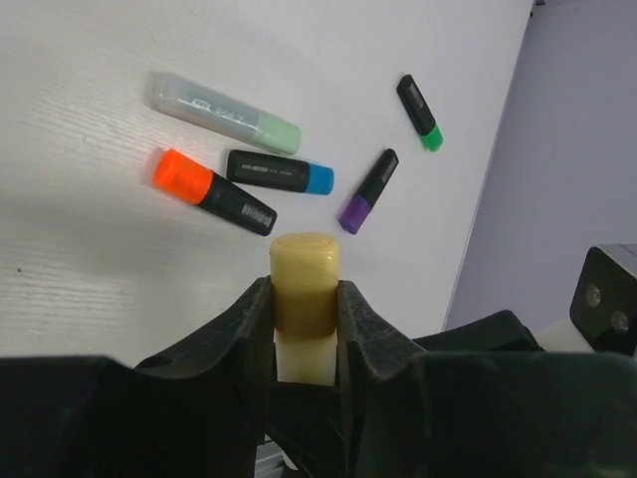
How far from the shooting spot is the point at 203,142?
275mm

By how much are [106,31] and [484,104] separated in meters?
0.531

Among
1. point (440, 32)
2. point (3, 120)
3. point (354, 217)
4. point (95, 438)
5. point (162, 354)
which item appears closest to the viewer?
point (95, 438)

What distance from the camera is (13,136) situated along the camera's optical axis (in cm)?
19.8

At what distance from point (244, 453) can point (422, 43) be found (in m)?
0.468

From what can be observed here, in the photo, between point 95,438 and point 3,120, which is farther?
point 3,120

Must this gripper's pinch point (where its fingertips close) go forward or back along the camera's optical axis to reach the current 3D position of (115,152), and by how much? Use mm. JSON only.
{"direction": "forward", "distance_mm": 85}

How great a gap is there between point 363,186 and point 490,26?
13.78 inches

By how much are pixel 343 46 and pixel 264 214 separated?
0.175 meters

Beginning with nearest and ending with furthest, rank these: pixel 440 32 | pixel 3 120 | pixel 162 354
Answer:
1. pixel 162 354
2. pixel 3 120
3. pixel 440 32

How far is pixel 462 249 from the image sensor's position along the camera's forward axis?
64.0 cm

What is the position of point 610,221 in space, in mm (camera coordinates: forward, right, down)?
(583, 438, -35)

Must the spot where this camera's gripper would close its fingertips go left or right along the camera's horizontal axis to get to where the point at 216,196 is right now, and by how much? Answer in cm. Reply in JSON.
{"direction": "left", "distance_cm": 6.8}

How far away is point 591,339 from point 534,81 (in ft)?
2.177

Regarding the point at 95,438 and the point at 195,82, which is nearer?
the point at 95,438

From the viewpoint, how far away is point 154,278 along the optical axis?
0.882 feet

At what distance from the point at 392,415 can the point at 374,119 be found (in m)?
0.393

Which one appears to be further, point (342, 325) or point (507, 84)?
point (507, 84)

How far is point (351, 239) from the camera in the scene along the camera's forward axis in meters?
0.421

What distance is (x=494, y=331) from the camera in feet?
0.561

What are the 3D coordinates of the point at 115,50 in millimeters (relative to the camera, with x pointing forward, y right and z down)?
(223, -119, -112)

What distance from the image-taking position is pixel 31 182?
0.207 metres

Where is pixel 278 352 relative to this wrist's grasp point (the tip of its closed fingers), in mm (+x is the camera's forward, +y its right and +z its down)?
(0, -11, 25)

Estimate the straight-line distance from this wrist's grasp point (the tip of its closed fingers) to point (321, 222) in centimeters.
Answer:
23.4

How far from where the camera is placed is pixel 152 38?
0.236m

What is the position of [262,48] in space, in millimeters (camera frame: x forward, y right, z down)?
(292, -45, -148)

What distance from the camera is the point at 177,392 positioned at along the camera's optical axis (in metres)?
0.048
